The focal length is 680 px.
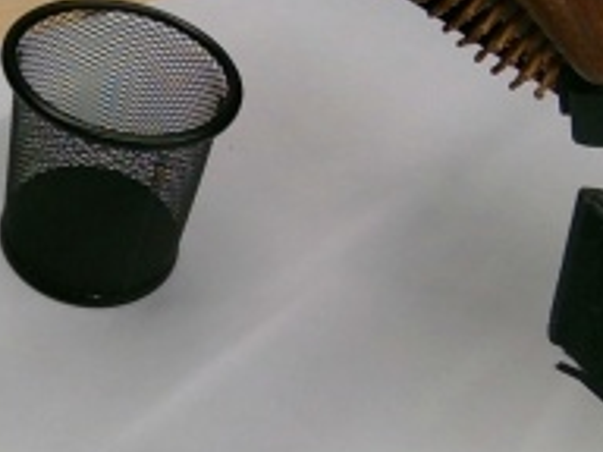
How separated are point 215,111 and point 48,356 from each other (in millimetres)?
118

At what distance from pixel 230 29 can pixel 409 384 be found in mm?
280

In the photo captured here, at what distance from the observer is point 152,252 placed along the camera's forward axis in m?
0.277

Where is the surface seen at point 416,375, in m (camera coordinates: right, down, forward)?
(0.050, 0.068, 0.325)

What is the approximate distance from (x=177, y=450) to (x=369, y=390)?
0.093 m

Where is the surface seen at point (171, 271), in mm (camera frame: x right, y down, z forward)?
(-61, 21, 310)

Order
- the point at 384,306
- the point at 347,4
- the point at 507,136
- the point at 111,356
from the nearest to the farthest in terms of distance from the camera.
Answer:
the point at 111,356 < the point at 384,306 < the point at 507,136 < the point at 347,4

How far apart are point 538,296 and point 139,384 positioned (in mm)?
229

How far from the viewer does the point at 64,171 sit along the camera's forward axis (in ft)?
0.762

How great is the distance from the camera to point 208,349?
0.292 meters

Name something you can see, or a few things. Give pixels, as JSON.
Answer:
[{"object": "mesh cup", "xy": [117, 149]}]

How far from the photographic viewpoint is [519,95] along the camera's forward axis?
1.810 feet

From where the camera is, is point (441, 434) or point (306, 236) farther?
point (306, 236)

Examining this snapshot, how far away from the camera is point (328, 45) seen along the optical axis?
0.510 metres

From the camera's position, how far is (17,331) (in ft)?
0.862

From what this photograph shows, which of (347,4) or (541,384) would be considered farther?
(347,4)

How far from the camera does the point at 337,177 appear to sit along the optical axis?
0.405 meters

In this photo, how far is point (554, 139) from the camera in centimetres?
52.0
